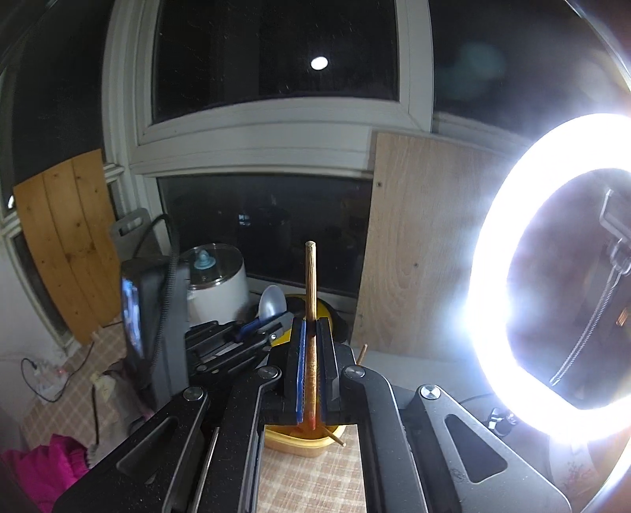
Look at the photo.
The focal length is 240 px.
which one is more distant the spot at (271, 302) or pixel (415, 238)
Pixel (415, 238).

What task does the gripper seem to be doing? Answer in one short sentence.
The gripper seems to be picking up or placing a thin wooden stick at a yellow container.

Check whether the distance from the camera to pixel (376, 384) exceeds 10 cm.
No.

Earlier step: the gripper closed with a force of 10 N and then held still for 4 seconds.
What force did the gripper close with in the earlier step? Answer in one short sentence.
The gripper closed with a force of 10 N.

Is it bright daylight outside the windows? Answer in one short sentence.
No, it is dark outside the windows.

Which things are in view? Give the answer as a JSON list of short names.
["black gripper", "wooden stick", "yellow container", "ring light", "windows", "wooden boards", "white pot with a clear lid", "checked cloth", "pink fabric", "black cable"]

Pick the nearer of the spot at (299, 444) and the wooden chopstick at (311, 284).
The wooden chopstick.

